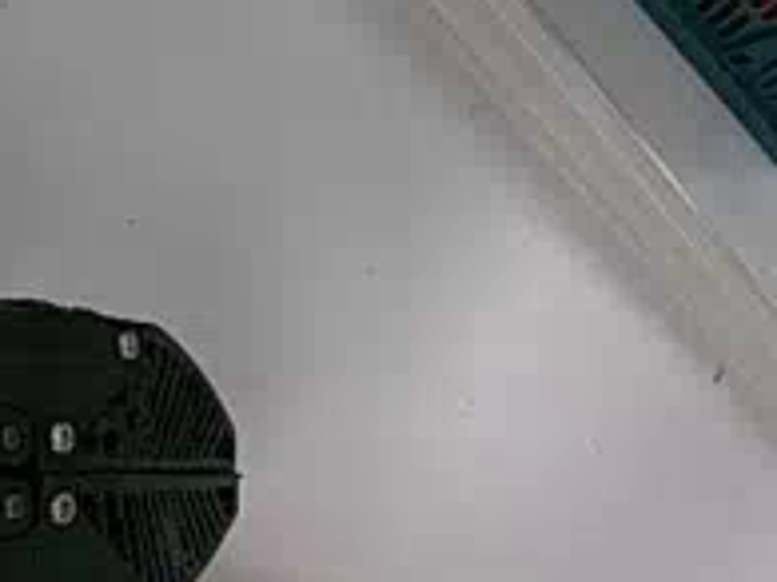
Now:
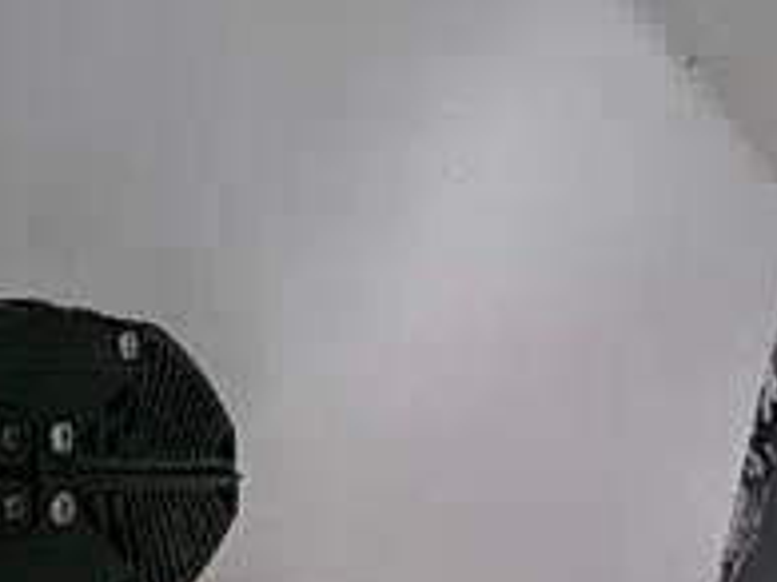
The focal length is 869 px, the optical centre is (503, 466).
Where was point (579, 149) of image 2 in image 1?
[596, 480]
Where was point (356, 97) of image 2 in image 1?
[368, 470]
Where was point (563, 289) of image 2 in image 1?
out of view
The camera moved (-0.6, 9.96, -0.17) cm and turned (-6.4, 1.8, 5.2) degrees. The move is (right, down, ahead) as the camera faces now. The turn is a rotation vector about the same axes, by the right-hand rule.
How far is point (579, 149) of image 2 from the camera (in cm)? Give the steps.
In image 1: (596, 480)
Lens distortion: small
With the camera's turn undone = (596, 480) rotated by (6.4, -1.8, -5.2) degrees = (565, 376)
Disparity in y = 376 − 149 = 227 px
Pixels from centre = 376 − 466 = -90 px
Depth = (focal length × move down − pixels from centre × move ahead) / disparity = (869 × 9.96 − (-90) × (-0.17)) / 227 = (8655.24 − 15.3) / 227 = 8639.94 / 227 = 38.1 cm
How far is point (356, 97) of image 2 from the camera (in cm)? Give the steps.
In image 1: (368, 470)
Lens distortion: small
With the camera's turn undone = (368, 470) rotated by (6.4, -1.8, -5.2) degrees = (336, 386)
Disparity in y = 386 − 97 = 289 px
Pixels from centre = 386 − 466 = -80 px
Depth = (focal length × move down − pixels from centre × move ahead) / disparity = (869 × 9.96 − (-80) × (-0.17)) / 289 = (8655.24 − 13.6) / 289 = 8641.64 / 289 = 29.9 cm
